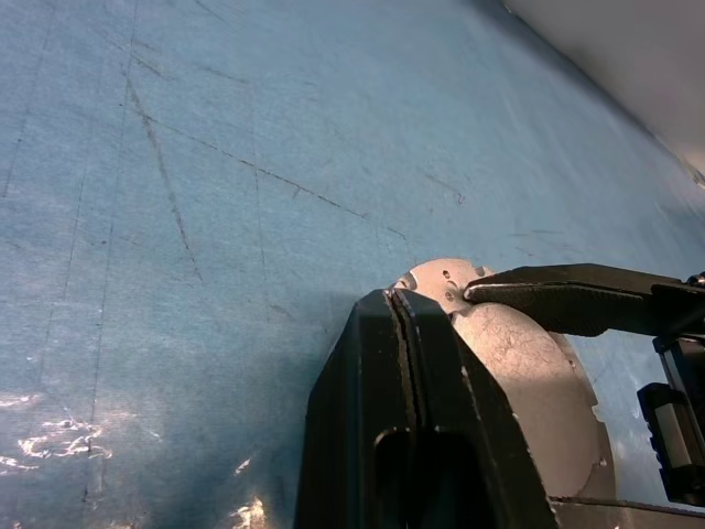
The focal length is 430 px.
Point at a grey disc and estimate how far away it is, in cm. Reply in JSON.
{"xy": [530, 387], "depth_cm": 11.7}
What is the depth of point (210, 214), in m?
0.145
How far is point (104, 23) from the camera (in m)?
0.160
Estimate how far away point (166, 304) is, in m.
0.121
